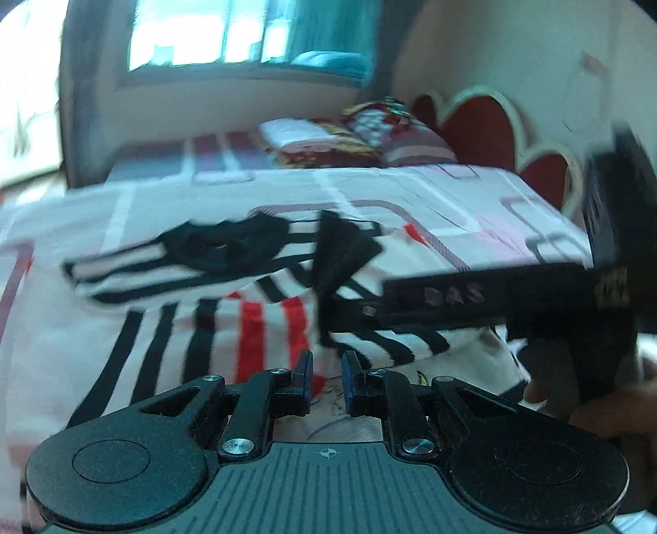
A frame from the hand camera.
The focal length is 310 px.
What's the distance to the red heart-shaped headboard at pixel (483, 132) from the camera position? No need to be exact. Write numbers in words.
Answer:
sixty inches
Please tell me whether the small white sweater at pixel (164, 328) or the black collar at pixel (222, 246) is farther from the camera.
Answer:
the black collar
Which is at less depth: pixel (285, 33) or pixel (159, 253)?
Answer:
pixel (159, 253)
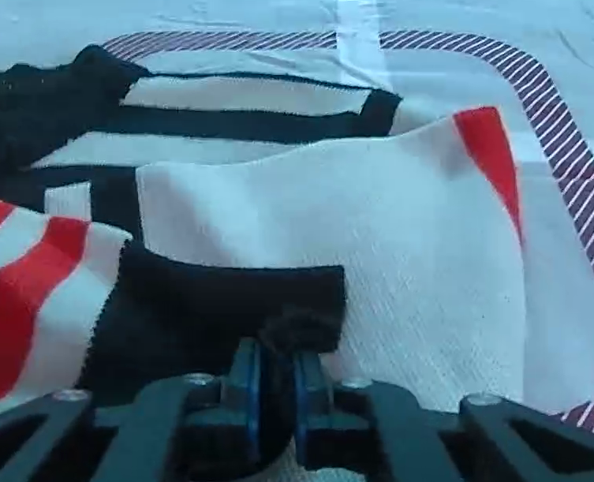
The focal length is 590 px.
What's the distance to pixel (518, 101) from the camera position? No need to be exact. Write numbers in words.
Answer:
eleven inches
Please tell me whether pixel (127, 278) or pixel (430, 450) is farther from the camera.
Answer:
pixel (127, 278)
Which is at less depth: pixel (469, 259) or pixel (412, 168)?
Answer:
pixel (469, 259)
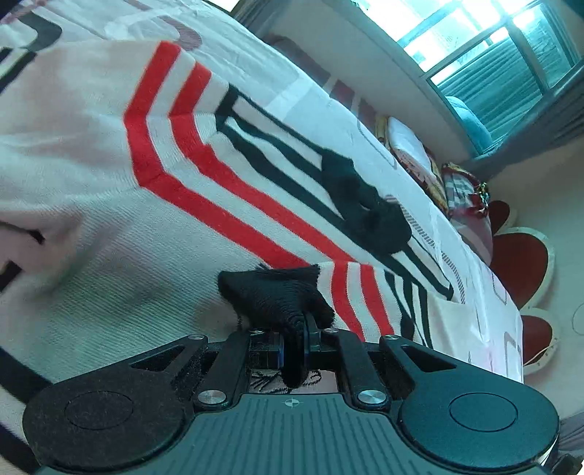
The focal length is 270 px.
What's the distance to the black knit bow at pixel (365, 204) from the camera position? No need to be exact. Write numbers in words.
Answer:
eleven inches
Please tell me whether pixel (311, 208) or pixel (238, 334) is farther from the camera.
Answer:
pixel (311, 208)
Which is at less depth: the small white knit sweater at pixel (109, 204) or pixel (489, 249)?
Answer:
the small white knit sweater at pixel (109, 204)
